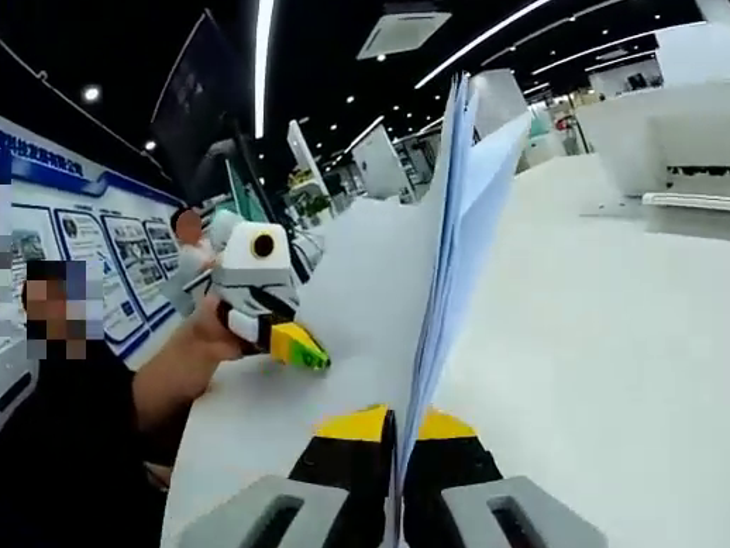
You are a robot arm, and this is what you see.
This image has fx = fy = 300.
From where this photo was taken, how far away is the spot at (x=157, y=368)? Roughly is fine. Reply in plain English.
The spot at (x=157, y=368) sits about 12 inches away.
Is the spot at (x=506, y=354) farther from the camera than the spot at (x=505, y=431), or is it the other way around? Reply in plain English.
The spot at (x=506, y=354).
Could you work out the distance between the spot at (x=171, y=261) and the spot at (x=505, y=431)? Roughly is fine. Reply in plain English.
About 168 inches, straight-line.
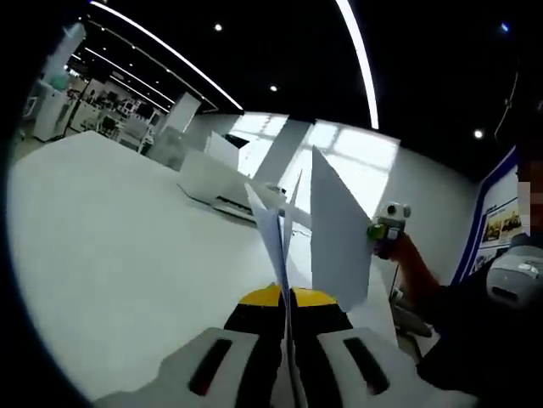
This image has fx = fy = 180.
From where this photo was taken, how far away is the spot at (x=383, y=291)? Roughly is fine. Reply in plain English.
The spot at (x=383, y=291) sits about 24 inches away.
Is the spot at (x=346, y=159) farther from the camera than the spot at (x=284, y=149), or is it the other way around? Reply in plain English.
The spot at (x=284, y=149).
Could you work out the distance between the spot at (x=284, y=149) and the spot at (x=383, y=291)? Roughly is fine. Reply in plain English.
About 126 inches, straight-line.
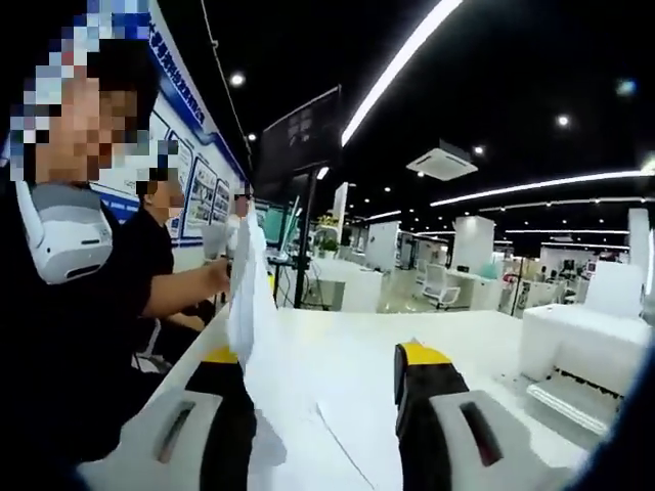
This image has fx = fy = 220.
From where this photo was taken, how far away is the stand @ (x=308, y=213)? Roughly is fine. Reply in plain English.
The stand @ (x=308, y=213) sits about 39 inches away.
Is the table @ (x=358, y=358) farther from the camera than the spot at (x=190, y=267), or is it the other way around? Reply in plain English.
The spot at (x=190, y=267).
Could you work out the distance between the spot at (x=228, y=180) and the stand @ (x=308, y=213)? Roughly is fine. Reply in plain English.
About 145 inches, straight-line.
